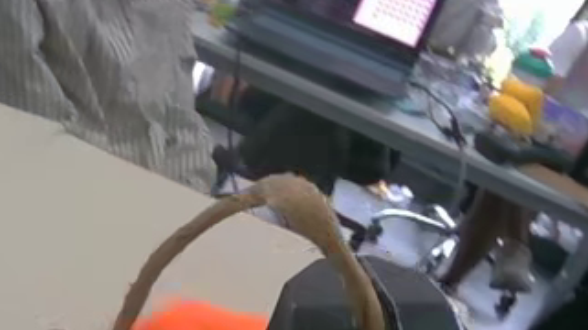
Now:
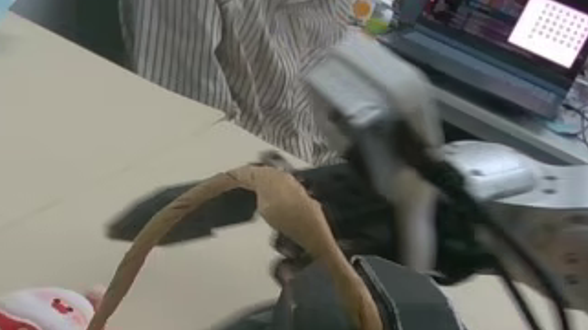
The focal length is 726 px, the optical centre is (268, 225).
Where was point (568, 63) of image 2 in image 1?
[412, 41]
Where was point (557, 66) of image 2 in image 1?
[402, 45]
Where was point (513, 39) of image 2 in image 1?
[359, 19]
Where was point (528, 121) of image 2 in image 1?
[377, 102]
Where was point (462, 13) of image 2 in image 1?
out of view
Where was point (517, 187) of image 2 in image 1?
moved
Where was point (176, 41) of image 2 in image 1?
out of view
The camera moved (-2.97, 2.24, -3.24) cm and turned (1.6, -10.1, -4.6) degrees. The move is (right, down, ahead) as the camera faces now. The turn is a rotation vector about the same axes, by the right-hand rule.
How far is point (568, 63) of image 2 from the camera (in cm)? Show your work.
Same point in image 1: (412, 41)
Lens distortion: small
With the camera's turn undone = (412, 41) rotated by (-1.6, 10.1, 4.6) degrees = (564, 71)
Parallax in y = 71 - 63 = 8 px, too small to triangulate
Depth ≈ 118.9 cm
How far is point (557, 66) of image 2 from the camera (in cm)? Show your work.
Same point in image 1: (402, 45)
Lens distortion: small
With the camera's turn undone = (402, 45) rotated by (-1.6, 10.1, 4.6) degrees = (553, 75)
Parallax in y = 75 - 66 = 9 px, too small to triangulate
Depth ≈ 119.7 cm
